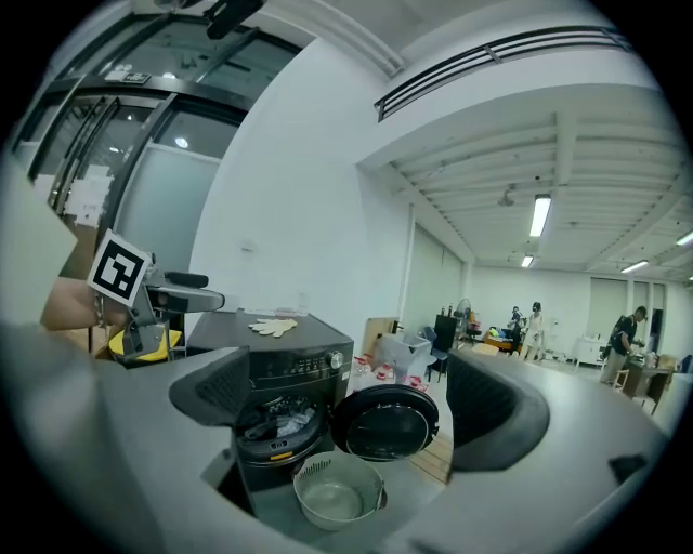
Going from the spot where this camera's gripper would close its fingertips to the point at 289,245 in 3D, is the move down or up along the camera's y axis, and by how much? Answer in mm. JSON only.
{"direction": "up", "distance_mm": 288}

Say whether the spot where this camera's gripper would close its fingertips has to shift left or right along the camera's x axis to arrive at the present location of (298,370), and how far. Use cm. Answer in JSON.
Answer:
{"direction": "left", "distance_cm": 15.4}

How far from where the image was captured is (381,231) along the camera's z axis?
1.954 m

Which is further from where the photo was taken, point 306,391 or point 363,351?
point 363,351

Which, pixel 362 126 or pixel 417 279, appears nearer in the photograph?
pixel 362 126

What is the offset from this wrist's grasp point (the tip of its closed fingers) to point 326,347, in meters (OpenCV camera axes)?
(-0.064, 0.220, 0.459)

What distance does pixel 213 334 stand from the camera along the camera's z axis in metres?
0.436

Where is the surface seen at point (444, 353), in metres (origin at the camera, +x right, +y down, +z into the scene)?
(1.763, 1.424, 2.479)

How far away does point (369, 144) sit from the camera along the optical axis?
148.3cm

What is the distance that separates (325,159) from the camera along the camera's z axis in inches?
55.30

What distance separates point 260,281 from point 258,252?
224 mm

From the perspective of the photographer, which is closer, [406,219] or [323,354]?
[323,354]

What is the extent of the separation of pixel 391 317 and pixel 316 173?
193.2 centimetres

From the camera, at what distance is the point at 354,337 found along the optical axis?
1778 millimetres

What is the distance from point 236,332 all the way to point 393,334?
77.91 inches

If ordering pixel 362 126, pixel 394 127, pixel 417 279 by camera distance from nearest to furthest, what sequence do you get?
pixel 394 127 < pixel 362 126 < pixel 417 279

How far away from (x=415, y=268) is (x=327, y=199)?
6.737 ft

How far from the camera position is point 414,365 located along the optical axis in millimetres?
1609

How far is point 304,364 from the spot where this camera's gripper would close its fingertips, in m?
0.497

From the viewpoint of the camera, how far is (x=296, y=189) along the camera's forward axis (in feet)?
4.170

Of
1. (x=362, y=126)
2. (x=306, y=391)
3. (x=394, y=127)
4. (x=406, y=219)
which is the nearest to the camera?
(x=306, y=391)

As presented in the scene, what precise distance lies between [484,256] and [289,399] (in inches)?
240.55

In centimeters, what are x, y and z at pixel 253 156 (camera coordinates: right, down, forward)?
(-72.7, -93.2, 102.5)

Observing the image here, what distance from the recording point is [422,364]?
5.765 ft

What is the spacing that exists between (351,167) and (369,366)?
6.611 ft

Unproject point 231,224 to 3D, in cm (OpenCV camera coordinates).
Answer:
(-82.4, -35.5, 100.6)

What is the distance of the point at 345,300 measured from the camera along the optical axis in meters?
1.673
